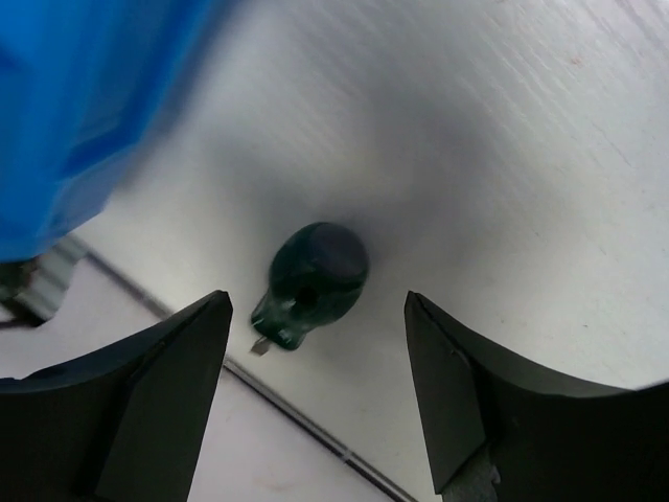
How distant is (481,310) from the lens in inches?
6.23

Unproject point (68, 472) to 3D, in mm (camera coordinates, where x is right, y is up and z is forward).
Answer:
(-42, -34, 63)

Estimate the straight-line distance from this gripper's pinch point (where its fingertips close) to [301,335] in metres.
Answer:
0.019

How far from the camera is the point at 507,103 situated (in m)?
0.116

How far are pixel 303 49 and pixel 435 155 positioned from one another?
5.2 cm

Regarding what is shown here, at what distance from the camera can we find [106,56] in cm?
9.2

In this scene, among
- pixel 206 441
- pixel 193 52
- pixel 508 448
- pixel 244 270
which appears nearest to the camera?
pixel 508 448

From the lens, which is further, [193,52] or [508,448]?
[193,52]

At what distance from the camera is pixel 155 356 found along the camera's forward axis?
89 millimetres

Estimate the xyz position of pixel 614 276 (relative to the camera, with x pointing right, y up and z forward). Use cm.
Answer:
(9.3, -0.6, 13.5)

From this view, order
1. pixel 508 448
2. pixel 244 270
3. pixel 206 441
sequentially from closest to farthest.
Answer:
1. pixel 508 448
2. pixel 244 270
3. pixel 206 441

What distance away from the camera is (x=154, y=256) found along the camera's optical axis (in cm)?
19.9

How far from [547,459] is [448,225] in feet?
0.311

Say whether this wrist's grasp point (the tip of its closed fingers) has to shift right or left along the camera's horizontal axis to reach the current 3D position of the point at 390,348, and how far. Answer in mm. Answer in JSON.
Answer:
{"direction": "right", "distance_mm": 31}

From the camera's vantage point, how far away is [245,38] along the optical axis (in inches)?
5.03

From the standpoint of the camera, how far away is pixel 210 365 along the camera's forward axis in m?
0.127

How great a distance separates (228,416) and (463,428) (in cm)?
20.8

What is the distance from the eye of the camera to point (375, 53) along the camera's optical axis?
4.69 inches

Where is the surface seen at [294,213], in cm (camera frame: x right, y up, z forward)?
(-1.6, 1.7, 16.0)

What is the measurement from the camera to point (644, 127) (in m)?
0.109

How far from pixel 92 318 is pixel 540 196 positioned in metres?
0.247

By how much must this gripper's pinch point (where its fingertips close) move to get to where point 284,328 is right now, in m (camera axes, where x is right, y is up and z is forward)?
(-0.013, -0.011, 0.006)

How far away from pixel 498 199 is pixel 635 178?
37 millimetres

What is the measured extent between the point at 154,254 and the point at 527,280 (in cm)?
16.5

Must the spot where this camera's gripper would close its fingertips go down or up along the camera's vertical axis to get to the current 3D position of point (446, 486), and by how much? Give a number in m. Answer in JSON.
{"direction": "down", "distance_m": 0.039}

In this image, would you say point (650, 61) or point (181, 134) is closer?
point (650, 61)

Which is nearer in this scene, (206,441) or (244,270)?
(244,270)
